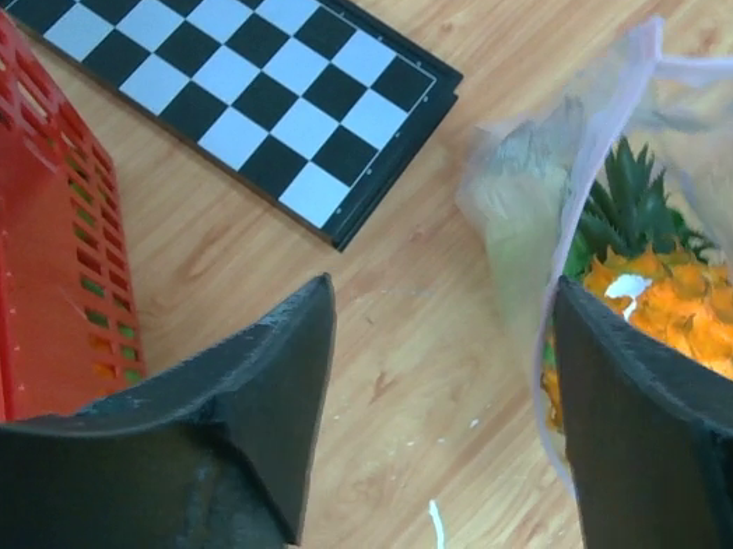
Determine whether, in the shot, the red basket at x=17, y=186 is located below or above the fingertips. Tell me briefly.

The red basket at x=17, y=186 appears above the fingertips in the shot.

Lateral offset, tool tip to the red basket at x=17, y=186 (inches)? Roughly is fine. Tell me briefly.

About 8 inches to the left, I think.

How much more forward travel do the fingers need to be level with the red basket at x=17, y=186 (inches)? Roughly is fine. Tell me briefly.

Roughly 4 inches.

